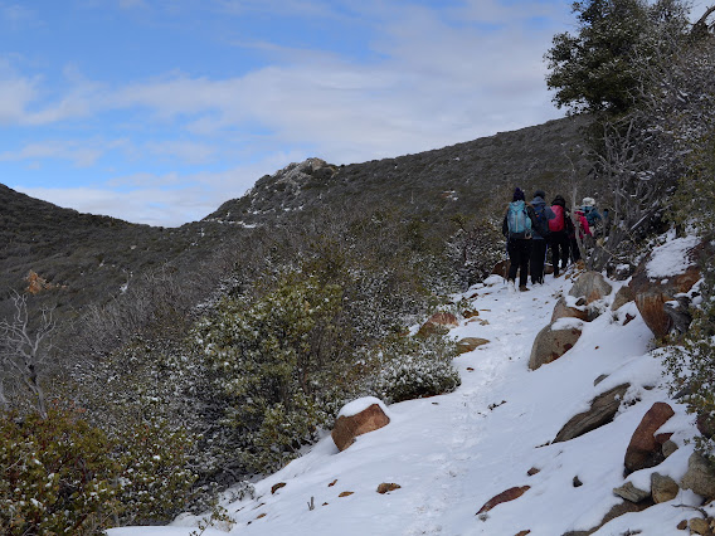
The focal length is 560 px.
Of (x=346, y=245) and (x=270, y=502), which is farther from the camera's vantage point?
(x=346, y=245)

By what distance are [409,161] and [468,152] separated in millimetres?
4788

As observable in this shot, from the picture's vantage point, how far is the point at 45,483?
475 cm

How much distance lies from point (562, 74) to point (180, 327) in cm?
1409

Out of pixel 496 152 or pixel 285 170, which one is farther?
pixel 285 170

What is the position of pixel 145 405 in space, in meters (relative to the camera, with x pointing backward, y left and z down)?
(-8.47, 3.26, 2.12)

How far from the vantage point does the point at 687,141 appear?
7.33 m

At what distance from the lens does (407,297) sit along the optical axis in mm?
13996

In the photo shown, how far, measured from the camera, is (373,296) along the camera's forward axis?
43.5ft

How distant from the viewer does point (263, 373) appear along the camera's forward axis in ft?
27.7

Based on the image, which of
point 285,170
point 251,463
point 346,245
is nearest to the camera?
point 251,463

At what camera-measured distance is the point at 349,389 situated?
885 cm

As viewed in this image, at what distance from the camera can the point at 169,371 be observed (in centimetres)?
986

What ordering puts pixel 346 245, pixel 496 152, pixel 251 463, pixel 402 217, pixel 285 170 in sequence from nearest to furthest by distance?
pixel 251 463 < pixel 346 245 < pixel 402 217 < pixel 496 152 < pixel 285 170

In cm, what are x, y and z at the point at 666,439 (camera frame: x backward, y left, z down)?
(-380, -207, 115)

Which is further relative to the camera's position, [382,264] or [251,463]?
[382,264]

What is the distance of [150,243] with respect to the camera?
4032 centimetres

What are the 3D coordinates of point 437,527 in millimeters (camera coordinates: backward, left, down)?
(-4662, -664, 2166)

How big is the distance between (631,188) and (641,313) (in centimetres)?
640

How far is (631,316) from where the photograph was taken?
23.0 feet

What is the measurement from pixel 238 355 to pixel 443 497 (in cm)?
431

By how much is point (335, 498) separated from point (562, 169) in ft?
94.0

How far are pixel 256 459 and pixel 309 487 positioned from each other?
190cm
